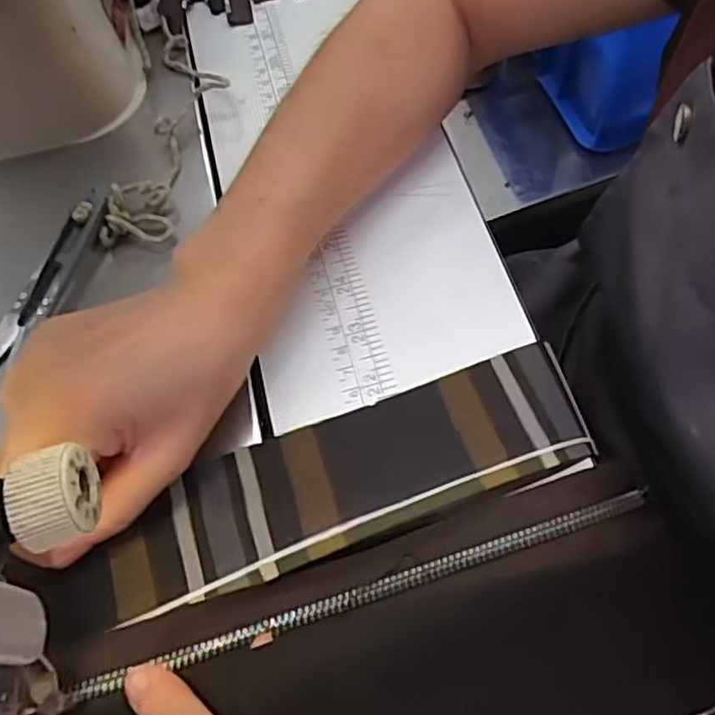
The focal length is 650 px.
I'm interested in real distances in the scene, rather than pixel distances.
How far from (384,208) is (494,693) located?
20.3cm

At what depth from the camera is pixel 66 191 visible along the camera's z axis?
36.2cm

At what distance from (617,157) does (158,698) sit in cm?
59.0

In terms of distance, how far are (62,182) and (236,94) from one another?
10.7 cm

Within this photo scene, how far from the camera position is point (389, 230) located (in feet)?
1.01

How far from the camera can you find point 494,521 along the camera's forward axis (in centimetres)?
24.8

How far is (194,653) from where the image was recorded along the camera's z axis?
0.796 ft

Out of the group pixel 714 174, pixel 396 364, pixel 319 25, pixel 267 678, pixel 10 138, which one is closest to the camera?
pixel 714 174

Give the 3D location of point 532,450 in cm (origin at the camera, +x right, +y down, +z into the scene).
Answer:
(6.8, 3.5, 25.5)

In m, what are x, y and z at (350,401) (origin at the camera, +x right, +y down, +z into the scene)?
(-0.002, 0.017, 0.277)

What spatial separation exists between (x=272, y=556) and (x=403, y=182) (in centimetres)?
17.7

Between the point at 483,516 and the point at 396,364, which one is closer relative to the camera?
the point at 483,516

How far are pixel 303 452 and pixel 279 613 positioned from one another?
0.06 meters

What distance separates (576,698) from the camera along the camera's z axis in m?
0.22

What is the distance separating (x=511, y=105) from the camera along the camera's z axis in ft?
2.12

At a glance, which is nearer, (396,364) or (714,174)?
(714,174)

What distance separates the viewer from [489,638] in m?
0.23

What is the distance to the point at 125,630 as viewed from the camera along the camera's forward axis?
0.25 meters

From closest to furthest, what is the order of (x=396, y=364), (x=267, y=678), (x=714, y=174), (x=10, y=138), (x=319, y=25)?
(x=714, y=174) < (x=267, y=678) < (x=396, y=364) < (x=10, y=138) < (x=319, y=25)

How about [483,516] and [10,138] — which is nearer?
[483,516]

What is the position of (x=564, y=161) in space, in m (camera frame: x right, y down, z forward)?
(0.209, -0.197, 0.621)

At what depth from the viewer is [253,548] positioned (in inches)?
9.87

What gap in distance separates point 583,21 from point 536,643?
260mm
